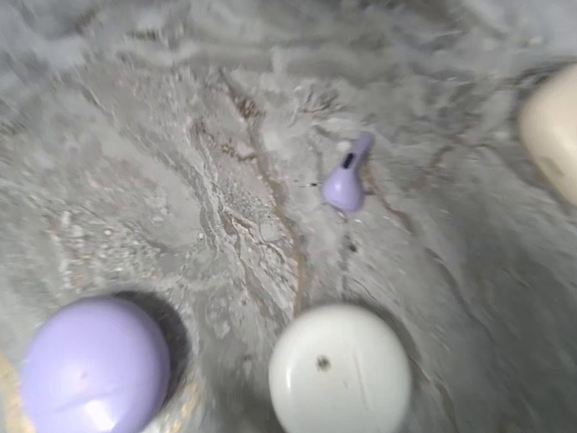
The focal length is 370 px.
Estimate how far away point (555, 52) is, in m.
0.165
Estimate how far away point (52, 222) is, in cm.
15.0
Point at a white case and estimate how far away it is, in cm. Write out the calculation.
Position in the image: (341, 381)
Edges: (275, 413), (406, 352)
Size in pixels = √((406 - 275)² + (413 - 352)²) = 145 px
Actual size ≈ 5.2 cm
Distance from the camera = focal length × actual size / size in pixels = 370 × 5.2 / 145 = 13.3 cm
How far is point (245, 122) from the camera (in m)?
0.157
